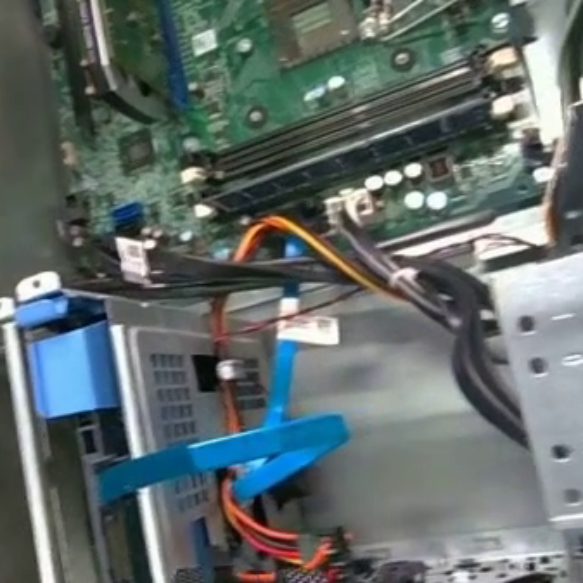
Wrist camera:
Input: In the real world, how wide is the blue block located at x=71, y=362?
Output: About 2.7cm.
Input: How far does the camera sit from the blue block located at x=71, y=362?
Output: The depth is 22.6cm.
